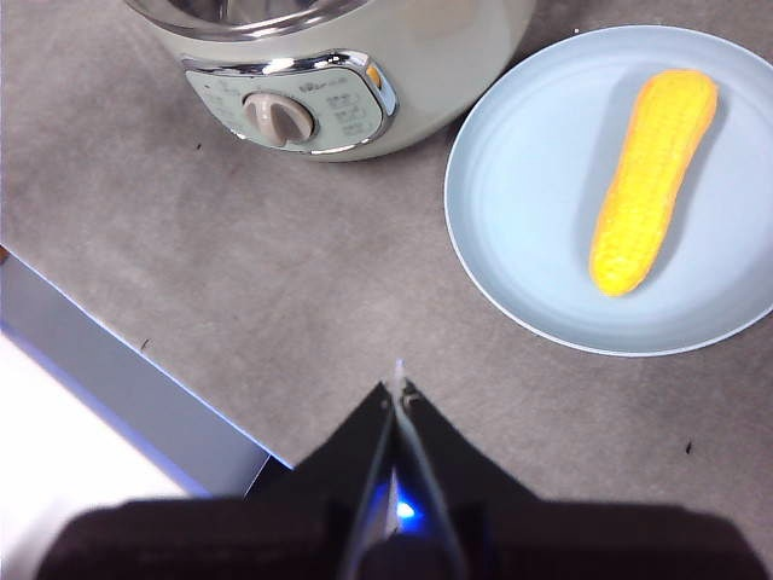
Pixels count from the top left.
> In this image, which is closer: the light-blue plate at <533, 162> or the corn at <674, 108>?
the corn
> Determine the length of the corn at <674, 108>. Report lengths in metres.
0.130 m
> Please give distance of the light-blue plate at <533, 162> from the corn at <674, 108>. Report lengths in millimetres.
82 mm
